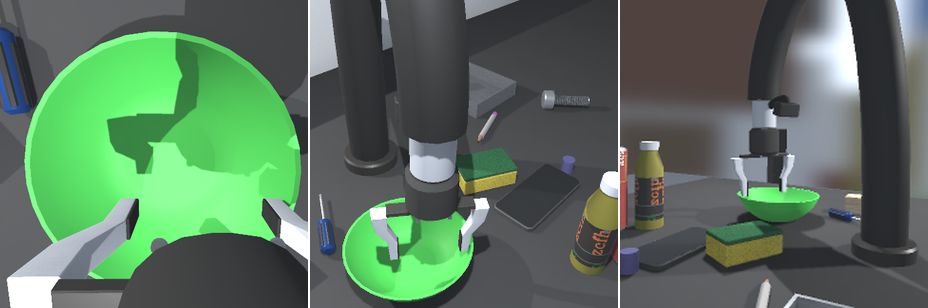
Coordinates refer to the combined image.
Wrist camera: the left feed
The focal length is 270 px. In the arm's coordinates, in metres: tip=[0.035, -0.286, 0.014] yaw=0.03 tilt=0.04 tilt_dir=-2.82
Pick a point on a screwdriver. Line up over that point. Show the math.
Screwdriver: pixel (6, 65)
Going straight down, the gripper lands at: (199, 183)
Gap right in the picture ≈ -0.124 m
Gap up in the picture ≈ 0.083 m
Picture right, in the arm's axes = (cos(yaw), sin(yaw)) = (cos(0.03), sin(0.03)) = (1.000, 0.030)
Picture up, in the arm's axes = (-sin(yaw), cos(yaw)) = (-0.030, 1.000)
Move = gap right × picture right + gap up × picture up = -0.124 × (1.000, 0.030) + 0.083 × (-0.030, 1.000) = (-0.126, 0.079) m
New position = tip + move = (0.035, -0.286) + (-0.126, 0.079) = (-0.091, -0.207) m
Distance to move = √((-0.126)² + 0.079²) = 0.149 m
Lined up before the move (within 0.02 m)? 0.149 ≥ 0.02, so no
